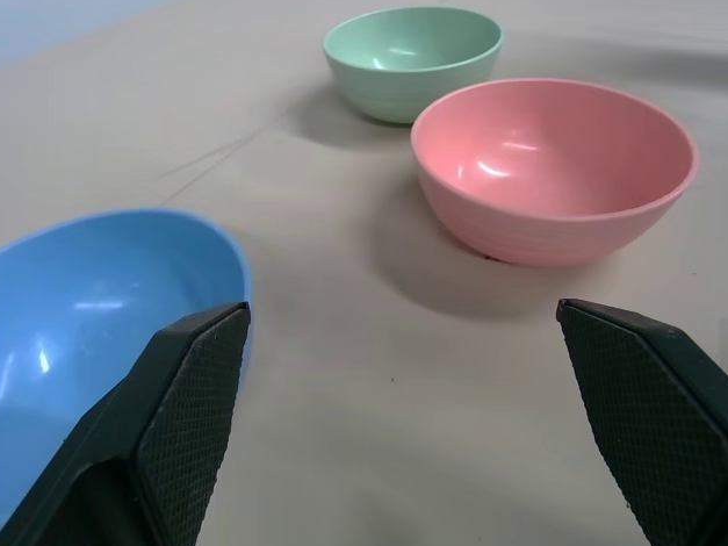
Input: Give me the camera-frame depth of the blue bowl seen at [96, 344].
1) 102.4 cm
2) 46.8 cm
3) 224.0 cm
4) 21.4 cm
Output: 4
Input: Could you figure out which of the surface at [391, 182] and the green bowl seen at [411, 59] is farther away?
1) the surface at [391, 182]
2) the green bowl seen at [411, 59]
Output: 2
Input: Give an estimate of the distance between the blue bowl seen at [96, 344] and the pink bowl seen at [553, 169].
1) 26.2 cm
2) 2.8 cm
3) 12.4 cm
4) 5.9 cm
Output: 1
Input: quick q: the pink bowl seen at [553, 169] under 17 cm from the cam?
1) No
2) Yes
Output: 1
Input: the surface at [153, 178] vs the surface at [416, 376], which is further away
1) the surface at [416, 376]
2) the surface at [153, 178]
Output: 2
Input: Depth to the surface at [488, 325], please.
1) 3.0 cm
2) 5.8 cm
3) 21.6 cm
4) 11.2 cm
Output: 3
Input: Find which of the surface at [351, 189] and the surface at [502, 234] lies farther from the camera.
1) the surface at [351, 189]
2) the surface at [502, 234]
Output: 1
